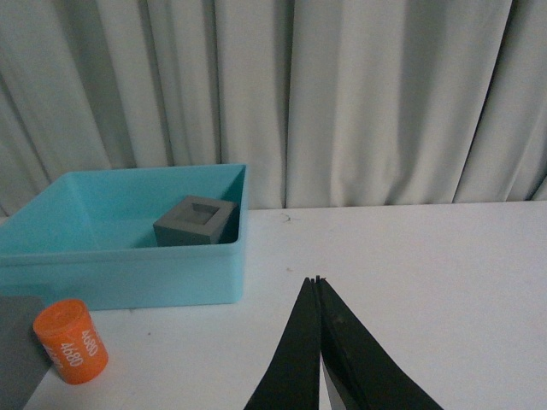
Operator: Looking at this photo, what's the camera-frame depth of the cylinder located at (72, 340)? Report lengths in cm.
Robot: Roughly 32.0 centimeters.
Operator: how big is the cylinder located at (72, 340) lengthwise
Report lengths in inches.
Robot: Roughly 3.5 inches.
